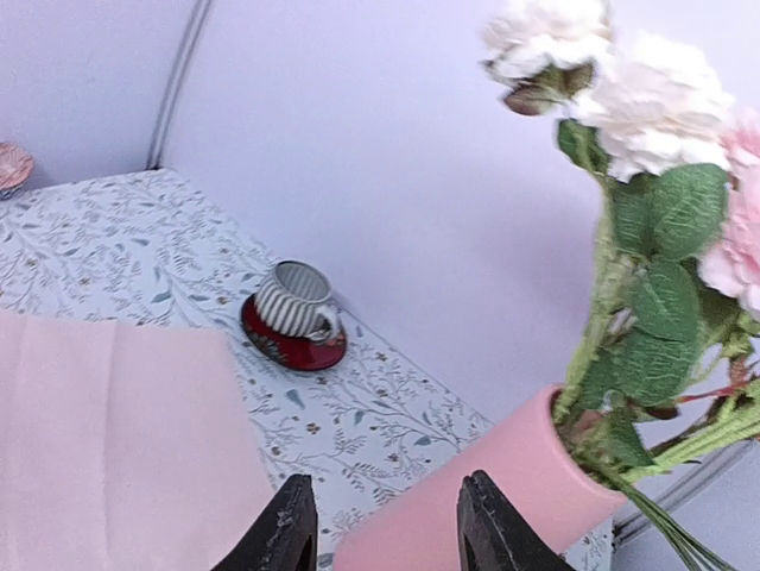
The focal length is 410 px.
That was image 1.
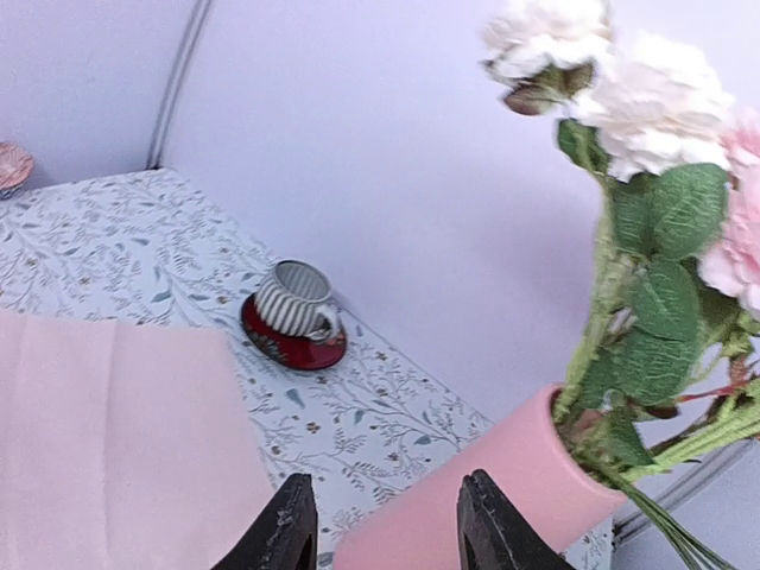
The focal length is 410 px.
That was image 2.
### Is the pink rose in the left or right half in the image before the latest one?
Right

